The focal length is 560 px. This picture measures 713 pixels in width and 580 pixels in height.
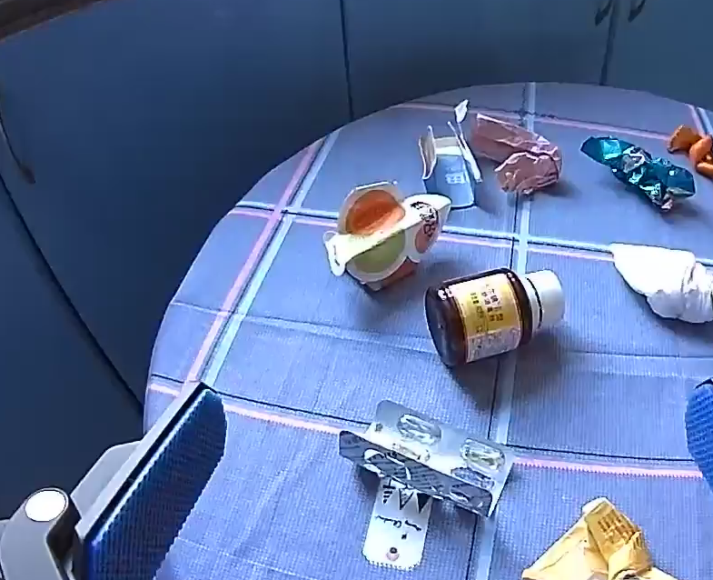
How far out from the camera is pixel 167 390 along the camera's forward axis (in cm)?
30.3

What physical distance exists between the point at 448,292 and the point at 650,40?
2.079 feet

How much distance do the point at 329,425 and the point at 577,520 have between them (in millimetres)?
130

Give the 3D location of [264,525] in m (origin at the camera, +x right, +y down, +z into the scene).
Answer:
(-0.046, 0.111, 0.249)

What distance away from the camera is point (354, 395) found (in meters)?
0.292

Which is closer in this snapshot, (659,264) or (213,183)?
(659,264)

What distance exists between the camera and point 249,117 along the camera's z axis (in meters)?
0.527

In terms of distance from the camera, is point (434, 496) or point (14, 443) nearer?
point (434, 496)

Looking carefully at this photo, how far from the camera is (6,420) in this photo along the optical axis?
64.3 cm

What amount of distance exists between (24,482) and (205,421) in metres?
0.848

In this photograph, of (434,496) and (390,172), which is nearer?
(434,496)

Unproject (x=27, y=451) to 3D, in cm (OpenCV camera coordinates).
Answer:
(-48.6, 24.0, 69.5)

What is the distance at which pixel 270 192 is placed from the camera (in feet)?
1.345

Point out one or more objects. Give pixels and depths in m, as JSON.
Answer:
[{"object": "brown bottle", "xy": [489, 314], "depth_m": 0.268}, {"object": "yellow wrapper", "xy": [607, 566], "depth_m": 0.205}]

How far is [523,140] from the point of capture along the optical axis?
389 millimetres

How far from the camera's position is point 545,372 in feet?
0.941

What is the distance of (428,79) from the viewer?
1.897 ft

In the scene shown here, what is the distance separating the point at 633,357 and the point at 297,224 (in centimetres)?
23.3
